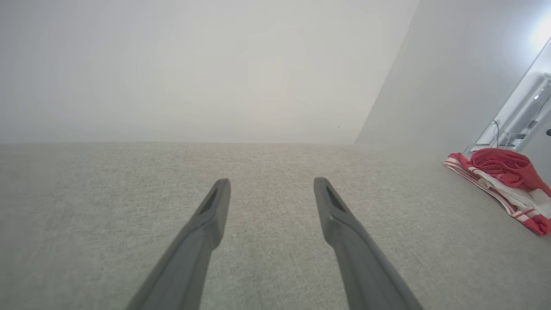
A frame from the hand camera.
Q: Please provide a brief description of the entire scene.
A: The photo shows a largely empty, light grey surface with a pale wall behind it. Two dark gripper fingers extend into view from the bottom edge. At the right lies a bundle of red and white fabric, with some pale equipment and a cable beyond it.
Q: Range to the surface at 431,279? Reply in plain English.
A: The distance between the camera and the surface at 431,279 comes out to 7.4 inches.
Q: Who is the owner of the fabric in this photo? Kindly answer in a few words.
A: The photo cannot tell.
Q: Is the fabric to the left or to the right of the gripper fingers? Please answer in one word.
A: Right
